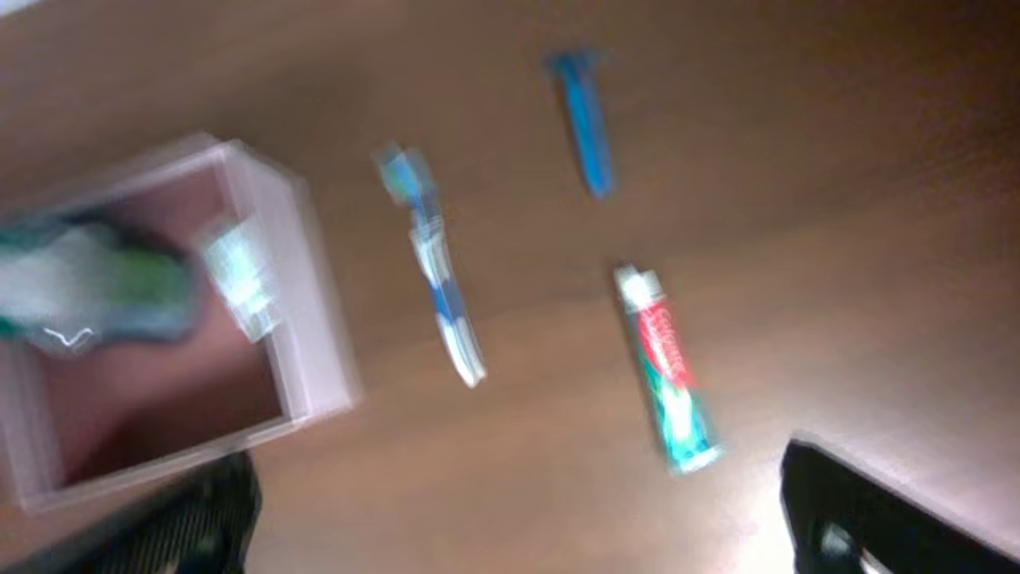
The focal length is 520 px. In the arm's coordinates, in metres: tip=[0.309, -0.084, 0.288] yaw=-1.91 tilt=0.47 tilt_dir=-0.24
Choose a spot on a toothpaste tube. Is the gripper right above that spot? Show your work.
Toothpaste tube: at (692, 447)
Spot straight below the gripper: (525, 346)
Gap right in the picture: about 0.123 m
Gap up in the picture: about -0.072 m
Picture right, in the arm's axes = (cos(yaw), sin(yaw)) = (cos(-1.91), sin(-1.91)) = (-0.333, -0.943)
Picture up, in the arm's axes = (-sin(yaw), cos(yaw)) = (0.943, -0.333)
Move = gap right * picture right + gap up * picture up = 0.123 * (-0.333, -0.943) + (-0.072) * (0.943, -0.333) = (-0.109, -0.092) m
Target = tip + move = (0.309, -0.084) + (-0.109, -0.092) = (0.200, -0.176) m
Distance to move = sqrt((-0.109)^2 + (-0.092)^2) = 0.143 m
Lined up (within 0.02 m)? 0.143 >= 0.02, so no
